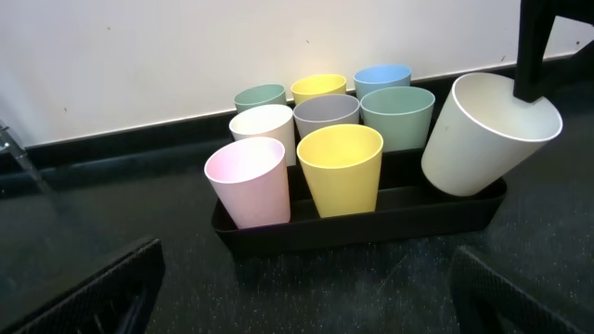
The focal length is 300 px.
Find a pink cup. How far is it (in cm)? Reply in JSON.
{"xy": [246, 166], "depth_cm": 31.1}
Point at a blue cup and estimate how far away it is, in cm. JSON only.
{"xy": [380, 72], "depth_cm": 41.4}
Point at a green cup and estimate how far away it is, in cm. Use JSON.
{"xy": [266, 91], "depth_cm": 50.2}
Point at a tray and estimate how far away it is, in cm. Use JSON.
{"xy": [418, 212], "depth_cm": 25.5}
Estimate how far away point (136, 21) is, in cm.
46.5
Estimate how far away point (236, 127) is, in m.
0.38
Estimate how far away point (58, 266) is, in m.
0.35
